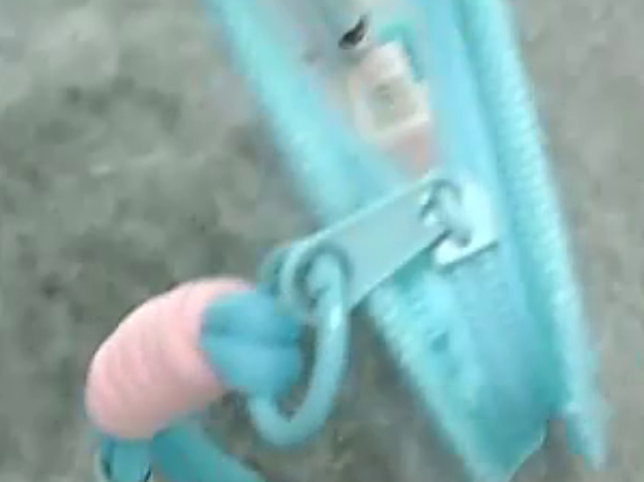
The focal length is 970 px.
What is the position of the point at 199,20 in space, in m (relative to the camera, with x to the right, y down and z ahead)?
(-0.036, -0.066, 0.310)

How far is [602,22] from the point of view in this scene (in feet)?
1.329

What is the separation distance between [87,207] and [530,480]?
0.489ft

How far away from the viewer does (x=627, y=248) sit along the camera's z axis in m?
0.351

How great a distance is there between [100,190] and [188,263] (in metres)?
0.029

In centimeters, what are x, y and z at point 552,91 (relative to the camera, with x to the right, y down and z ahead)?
(8.8, -5.7, 37.2)

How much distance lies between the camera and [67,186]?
267 mm

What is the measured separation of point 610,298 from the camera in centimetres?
33.7

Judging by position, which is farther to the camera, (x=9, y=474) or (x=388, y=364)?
(x=388, y=364)

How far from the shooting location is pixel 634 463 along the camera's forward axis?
1.002 ft

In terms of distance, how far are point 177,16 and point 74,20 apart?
1.21 inches

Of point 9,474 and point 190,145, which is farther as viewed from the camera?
point 190,145

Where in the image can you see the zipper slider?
[384,231]

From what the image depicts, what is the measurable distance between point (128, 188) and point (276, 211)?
1.70 inches

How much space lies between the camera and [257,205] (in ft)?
0.951

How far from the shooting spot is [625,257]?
348 mm

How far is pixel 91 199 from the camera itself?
0.268 m
